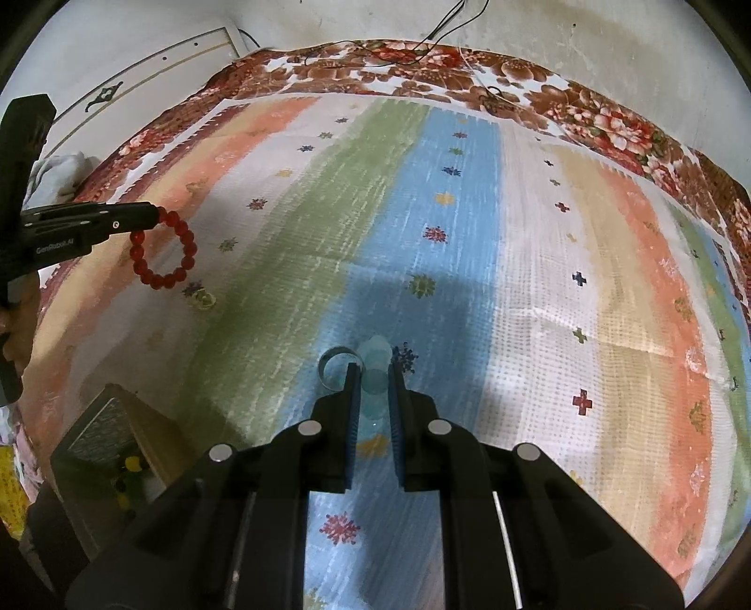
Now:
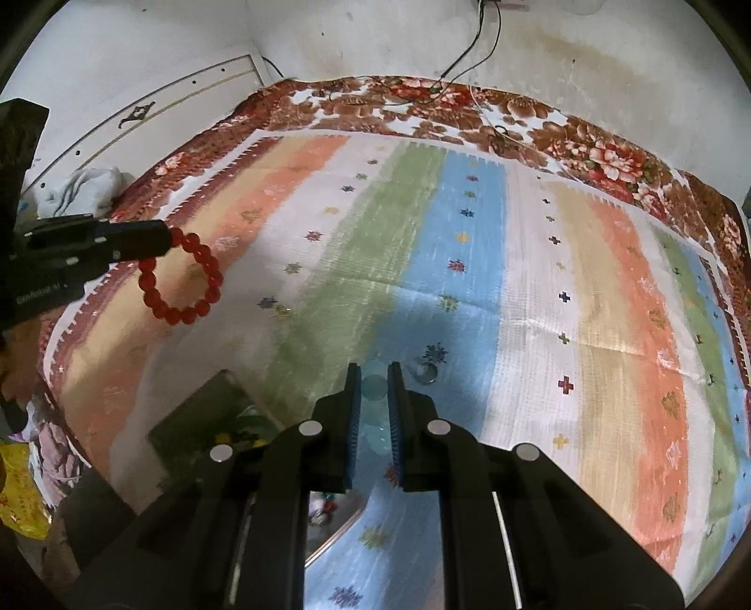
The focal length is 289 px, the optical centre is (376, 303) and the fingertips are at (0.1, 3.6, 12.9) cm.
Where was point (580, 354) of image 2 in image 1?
[601, 356]
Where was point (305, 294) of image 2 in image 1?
[235, 277]
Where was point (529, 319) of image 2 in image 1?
[534, 308]
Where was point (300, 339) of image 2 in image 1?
[221, 337]
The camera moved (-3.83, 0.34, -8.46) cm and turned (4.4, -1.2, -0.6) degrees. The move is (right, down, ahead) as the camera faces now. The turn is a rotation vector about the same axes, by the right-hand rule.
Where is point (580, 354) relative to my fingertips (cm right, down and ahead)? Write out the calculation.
Match in image 1: (601, 356)
Lens distortion: large, but it has little effect on this depth
Corrected for the turn = (601, 356) rotated by (-4.4, 1.2, 0.6) degrees = (614, 383)
Shift in x = 614 - 580 = 34 px
Pixels from centre = 614 - 376 = 238 px
Depth = (focal length * move right - pixels from centre * move ahead) / shift = (289 * (-3.83) - 238 * (-8.46)) / 34 = (-1106.87 - (-2013.48)) / 34 = 906.61 / 34 = 26.7 cm
Right of the camera: about 23.6 cm
Down from the camera: about 5.8 cm
Offset = (right, down, depth) - fingertips = (23.6, 5.8, 26.7) - (0.1, 3.6, 12.9) = (23.5, 2.2, 13.8) cm
Between the fingers? no
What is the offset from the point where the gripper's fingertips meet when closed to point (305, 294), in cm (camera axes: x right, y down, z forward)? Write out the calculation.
Match in image 1: (235, 277)
Lens distortion: too large to triangulate
Depth: about 31.8 cm
Right of the camera: about -8.0 cm
Down from the camera: about -1.0 cm
Offset = (right, down, depth) - fingertips = (-8.0, -1.0, 31.8) - (0.1, 3.6, 12.9) = (-8.1, -4.6, 18.9) cm
Between the fingers? no
